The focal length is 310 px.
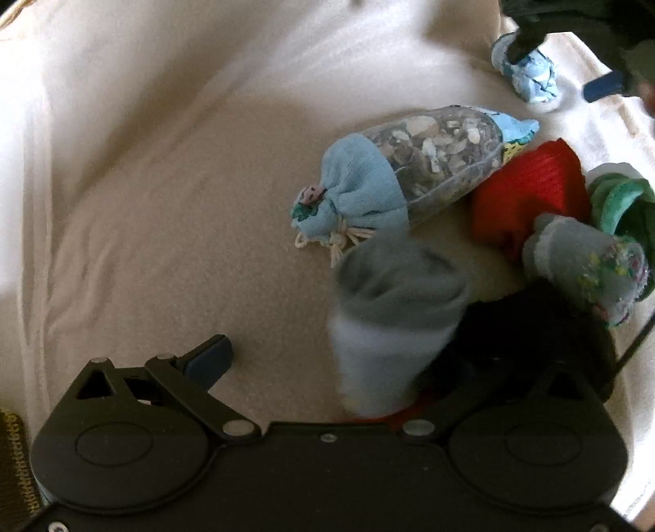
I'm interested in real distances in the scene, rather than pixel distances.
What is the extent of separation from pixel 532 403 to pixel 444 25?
266 millimetres

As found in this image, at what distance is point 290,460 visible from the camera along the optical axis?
0.05 meters

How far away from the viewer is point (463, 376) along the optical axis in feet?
0.28

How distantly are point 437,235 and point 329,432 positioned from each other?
112 millimetres

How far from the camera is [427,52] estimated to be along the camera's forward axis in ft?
0.55

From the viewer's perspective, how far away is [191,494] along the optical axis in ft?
0.13

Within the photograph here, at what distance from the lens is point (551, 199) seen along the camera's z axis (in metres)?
0.12

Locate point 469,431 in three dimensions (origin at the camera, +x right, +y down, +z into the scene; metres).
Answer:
(0.031, 0.036, 0.057)

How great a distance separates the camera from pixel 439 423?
62 millimetres

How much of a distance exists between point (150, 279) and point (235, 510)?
0.484 ft

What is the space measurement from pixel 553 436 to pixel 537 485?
17mm

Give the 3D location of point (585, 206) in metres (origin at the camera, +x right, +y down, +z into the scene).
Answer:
(0.142, -0.036, 0.123)

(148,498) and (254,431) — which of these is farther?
(254,431)

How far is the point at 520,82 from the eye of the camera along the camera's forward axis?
0.15 metres

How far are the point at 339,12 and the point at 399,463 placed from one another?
10.70 inches

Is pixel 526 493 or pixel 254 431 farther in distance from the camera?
pixel 254 431

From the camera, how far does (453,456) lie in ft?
0.17

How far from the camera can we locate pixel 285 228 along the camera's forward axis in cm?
15.4

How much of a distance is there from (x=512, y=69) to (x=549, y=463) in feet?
0.77

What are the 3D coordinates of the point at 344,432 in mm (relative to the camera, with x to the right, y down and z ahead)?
(3, 36, 61)
